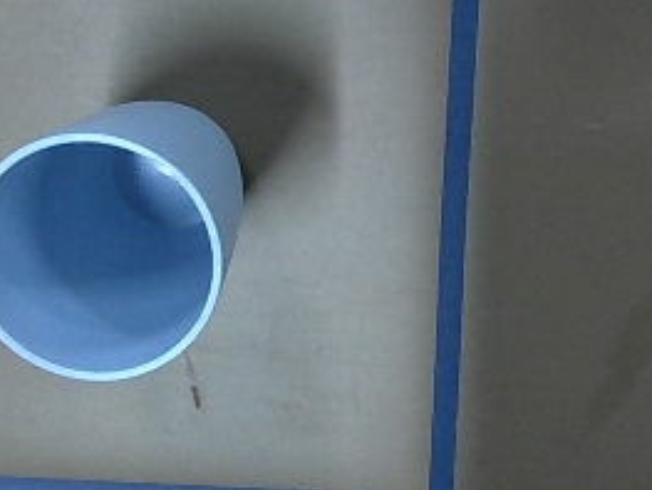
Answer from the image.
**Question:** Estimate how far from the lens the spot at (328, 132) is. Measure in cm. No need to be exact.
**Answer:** 44

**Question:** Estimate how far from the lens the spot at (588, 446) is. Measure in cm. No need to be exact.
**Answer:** 47

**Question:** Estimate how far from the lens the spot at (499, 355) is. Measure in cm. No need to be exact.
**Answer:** 46

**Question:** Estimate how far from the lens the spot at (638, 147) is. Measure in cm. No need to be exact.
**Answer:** 43

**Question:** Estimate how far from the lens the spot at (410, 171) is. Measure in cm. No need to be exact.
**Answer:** 44

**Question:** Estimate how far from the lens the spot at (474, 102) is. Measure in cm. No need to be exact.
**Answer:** 43

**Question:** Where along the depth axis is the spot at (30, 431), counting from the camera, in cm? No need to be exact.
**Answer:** 50

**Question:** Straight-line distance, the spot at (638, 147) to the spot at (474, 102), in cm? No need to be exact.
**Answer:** 6

